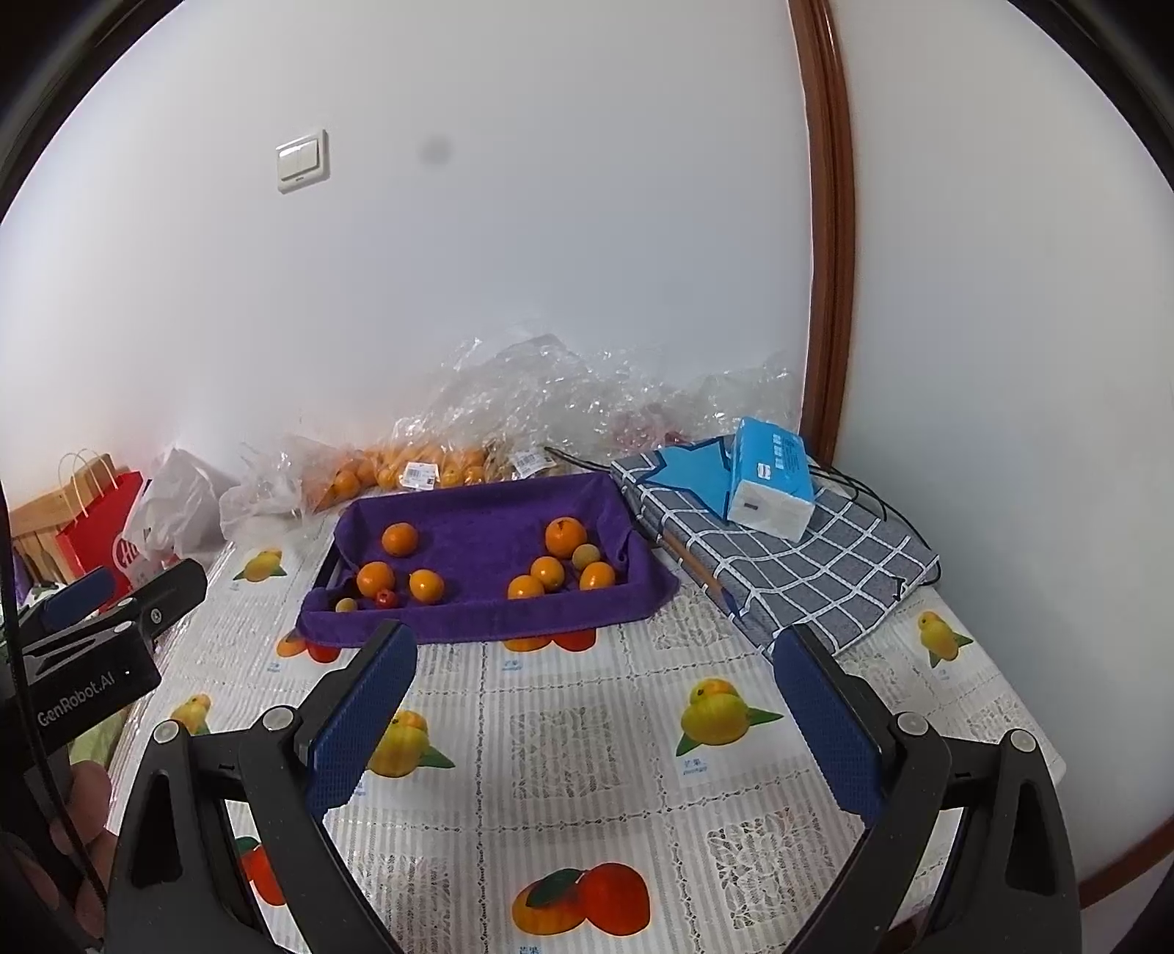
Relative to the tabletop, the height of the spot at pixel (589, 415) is 0.064 m.
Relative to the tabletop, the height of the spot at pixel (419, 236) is 0.350 m.
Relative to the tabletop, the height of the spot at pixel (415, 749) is 0.000 m.
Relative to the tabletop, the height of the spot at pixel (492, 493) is 0.028 m.
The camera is 0.304 m above the tabletop.
